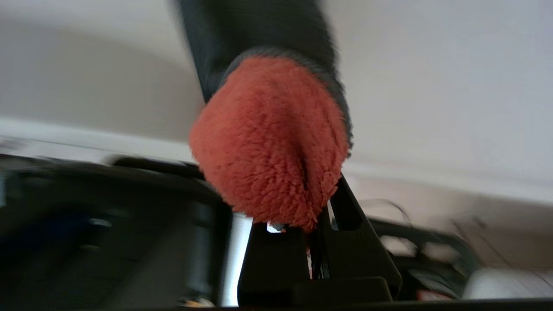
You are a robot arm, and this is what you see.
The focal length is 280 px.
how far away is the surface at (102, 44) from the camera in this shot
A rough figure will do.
about 10 in
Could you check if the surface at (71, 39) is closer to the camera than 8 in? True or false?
false
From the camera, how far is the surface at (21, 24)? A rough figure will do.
about 11 in
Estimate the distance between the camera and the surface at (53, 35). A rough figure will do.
about 11 in
